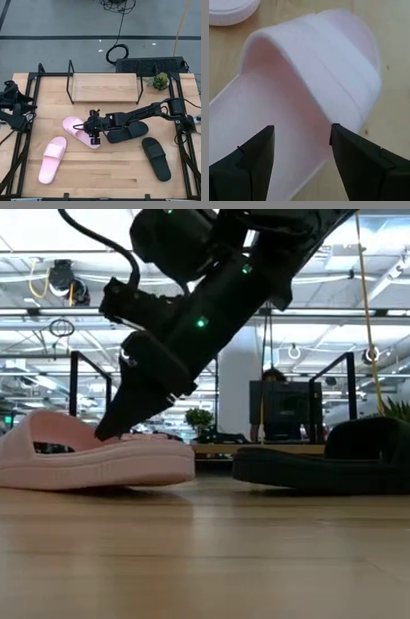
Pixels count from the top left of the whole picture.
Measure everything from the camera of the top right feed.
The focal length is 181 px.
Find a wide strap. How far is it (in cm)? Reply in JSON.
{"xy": [340, 50], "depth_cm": 13.1}
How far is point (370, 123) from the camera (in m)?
0.17
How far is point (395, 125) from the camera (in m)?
0.17
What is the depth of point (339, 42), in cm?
13.5
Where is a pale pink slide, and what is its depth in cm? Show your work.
Location: (290, 84)
Endpoints: (231, 80), (325, 162)
Size in pixels = √((325 − 231)² + (162 − 80)²) = 125 px
Actual size ≈ 10.4 cm
Depth = focal length × actual size / size in pixels = 181 × 10.4 / 125 = 15.1 cm
